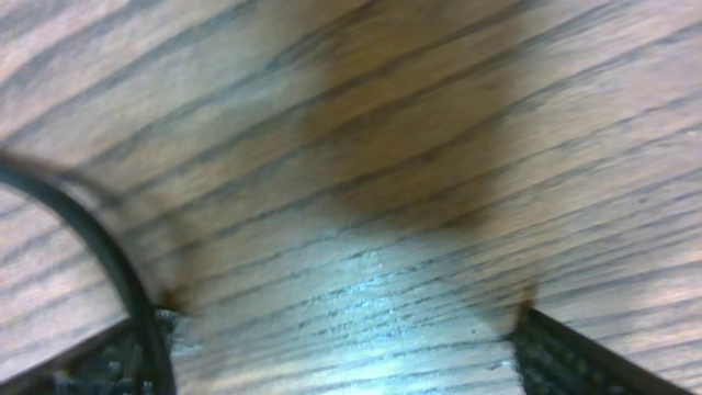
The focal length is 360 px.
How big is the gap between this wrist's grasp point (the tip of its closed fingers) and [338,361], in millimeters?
15

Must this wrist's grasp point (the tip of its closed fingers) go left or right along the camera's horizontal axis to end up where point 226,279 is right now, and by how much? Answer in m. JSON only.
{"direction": "left", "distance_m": 0.031}

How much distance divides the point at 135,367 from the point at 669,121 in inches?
4.88

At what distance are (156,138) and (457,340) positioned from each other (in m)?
0.091

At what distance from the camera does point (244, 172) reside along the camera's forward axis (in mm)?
78

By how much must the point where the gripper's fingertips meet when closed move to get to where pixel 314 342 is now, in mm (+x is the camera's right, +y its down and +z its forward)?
(-9, 6, 5)

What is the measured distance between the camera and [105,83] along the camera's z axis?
0.071 metres

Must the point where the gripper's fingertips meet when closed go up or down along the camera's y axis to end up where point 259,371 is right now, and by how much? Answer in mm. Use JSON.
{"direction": "down", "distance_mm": 17}

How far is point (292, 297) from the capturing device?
0.093 meters

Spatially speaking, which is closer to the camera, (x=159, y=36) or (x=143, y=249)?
(x=159, y=36)

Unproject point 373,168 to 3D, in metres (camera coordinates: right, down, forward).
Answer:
(0.006, -0.006, 0.077)

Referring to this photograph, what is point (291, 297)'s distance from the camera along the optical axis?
93mm

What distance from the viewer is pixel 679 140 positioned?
0.072m

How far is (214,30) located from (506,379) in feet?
0.383

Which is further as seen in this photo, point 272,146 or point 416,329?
point 416,329

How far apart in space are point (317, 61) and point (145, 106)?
0.037 metres

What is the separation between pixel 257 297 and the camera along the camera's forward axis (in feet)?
0.306

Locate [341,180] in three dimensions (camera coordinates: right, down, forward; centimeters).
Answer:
(-0.1, -0.3, 7.8)

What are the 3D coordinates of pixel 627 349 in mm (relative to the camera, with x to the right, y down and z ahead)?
(77, 42, 97)

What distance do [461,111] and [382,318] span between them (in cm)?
5.7

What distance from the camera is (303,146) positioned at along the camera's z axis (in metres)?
0.075

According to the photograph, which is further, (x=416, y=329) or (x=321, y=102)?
(x=416, y=329)

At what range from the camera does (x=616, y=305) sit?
91 mm

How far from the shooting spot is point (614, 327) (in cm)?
9.4

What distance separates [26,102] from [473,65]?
0.298 feet
